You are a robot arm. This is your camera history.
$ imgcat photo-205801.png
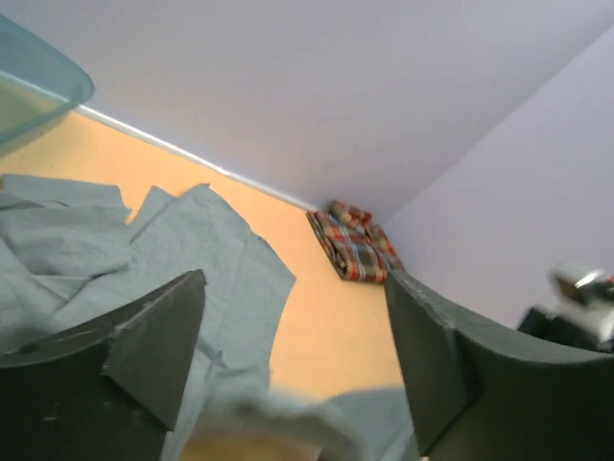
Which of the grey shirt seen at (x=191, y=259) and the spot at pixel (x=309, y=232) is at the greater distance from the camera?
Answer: The spot at pixel (x=309, y=232)
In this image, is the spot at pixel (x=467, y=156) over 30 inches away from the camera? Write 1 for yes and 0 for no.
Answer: 1
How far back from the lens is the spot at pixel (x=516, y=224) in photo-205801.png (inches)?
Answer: Approx. 35.2 inches
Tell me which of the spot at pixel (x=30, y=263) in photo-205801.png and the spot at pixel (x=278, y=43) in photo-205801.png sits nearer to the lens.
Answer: The spot at pixel (x=30, y=263) in photo-205801.png
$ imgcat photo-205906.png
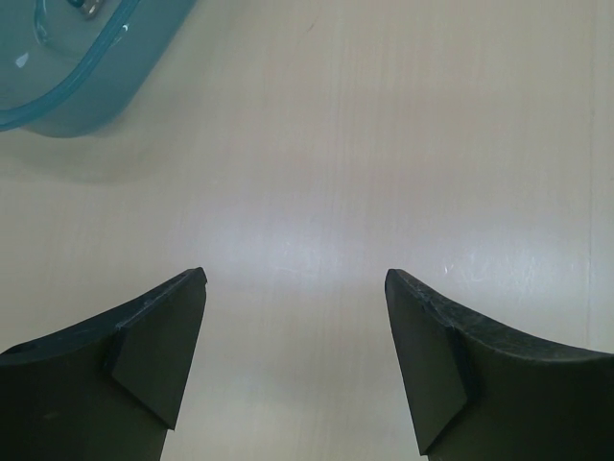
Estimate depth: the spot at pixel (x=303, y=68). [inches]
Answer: Approx. 11.9 inches
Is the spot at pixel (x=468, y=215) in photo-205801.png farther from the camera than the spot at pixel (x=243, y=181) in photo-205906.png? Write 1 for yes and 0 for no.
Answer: 1
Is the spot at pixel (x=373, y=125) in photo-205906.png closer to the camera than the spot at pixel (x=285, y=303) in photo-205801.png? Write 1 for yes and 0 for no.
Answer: 1
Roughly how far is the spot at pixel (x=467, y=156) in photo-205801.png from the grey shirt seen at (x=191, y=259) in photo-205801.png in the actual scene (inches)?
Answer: Approx. 31.8 inches
